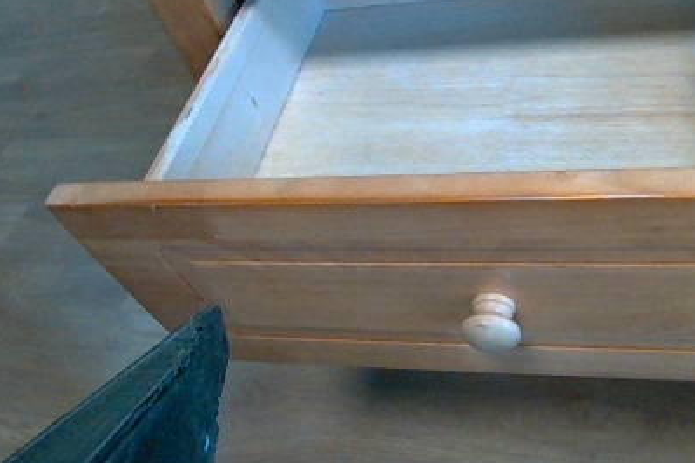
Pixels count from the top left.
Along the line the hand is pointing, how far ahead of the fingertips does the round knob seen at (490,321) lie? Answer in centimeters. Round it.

14

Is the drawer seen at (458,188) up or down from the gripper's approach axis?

down

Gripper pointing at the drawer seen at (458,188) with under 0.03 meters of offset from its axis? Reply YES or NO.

NO.

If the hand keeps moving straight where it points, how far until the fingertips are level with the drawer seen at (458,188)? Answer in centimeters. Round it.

14

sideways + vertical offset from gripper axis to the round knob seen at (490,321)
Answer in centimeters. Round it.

right: 1; down: 13

